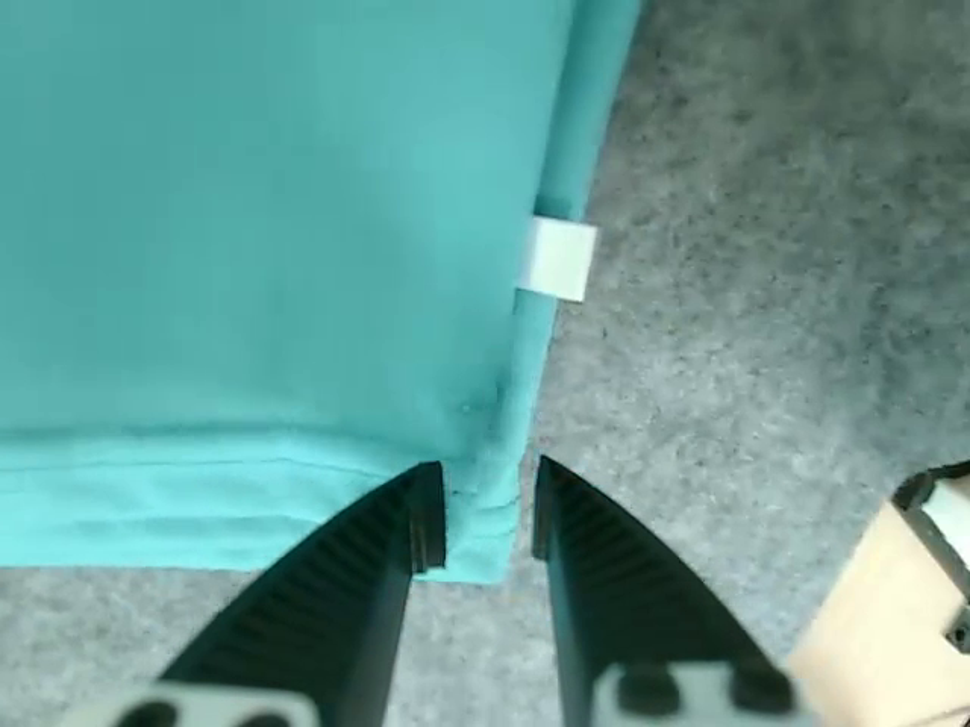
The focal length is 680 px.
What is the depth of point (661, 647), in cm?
8.3
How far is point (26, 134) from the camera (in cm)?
11.5
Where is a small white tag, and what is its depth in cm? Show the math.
Pixel: (560, 258)
Endpoints: (549, 295), (564, 220)
Apparent size = sqrt((564 - 549)**2 + (295 - 220)**2) = 76 px
Actual size ~ 1.4 cm
Depth = focal length * actual size / apparent size = 680 * 1.4 / 76 = 12.5 cm
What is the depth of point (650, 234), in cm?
13.1
